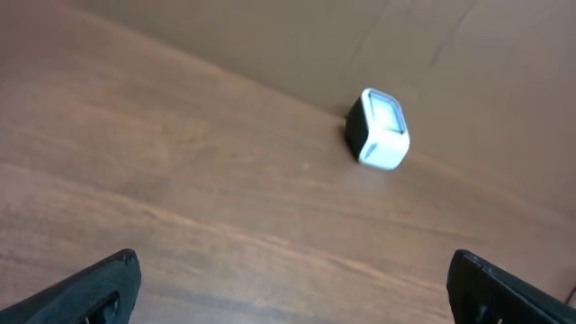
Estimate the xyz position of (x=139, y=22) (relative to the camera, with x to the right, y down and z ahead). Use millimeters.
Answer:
(-272, -254, 526)

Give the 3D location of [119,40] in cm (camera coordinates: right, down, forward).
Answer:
(-27.7, -20.1, 47.3)

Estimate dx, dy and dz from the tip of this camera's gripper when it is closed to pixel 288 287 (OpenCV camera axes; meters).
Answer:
(0.000, 0.078, 0.167)

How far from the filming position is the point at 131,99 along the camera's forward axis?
0.371 meters

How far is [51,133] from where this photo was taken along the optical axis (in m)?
0.278

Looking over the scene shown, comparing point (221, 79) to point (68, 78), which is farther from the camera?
point (221, 79)

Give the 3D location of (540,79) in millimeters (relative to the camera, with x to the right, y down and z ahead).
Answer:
(516, -171, 594)

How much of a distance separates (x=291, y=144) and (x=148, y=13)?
354 mm

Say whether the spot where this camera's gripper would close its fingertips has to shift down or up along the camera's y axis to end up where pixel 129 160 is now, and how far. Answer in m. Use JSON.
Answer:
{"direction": "up", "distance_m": 0.036}

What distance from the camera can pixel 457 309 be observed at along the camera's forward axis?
0.268ft

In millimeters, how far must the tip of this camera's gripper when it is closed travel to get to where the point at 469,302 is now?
52

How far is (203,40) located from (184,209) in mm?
386

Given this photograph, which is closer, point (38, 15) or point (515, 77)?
point (38, 15)

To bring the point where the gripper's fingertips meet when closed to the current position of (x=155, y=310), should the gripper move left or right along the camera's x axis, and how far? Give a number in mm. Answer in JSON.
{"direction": "left", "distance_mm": 93}

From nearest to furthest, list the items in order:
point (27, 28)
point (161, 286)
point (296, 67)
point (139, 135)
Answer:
1. point (161, 286)
2. point (139, 135)
3. point (27, 28)
4. point (296, 67)

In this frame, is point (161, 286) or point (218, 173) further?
point (218, 173)

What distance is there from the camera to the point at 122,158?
0.291m

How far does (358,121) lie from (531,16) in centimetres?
36.8

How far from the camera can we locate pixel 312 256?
30.2 centimetres

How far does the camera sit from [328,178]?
0.425 meters

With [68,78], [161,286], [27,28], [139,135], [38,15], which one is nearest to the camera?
[161,286]

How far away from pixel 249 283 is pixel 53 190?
179 millimetres

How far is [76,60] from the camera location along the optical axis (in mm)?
382

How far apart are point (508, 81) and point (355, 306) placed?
587 millimetres

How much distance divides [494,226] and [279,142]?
44.1 centimetres

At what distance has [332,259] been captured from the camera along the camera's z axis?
1.017 feet

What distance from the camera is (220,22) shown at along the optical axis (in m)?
0.526
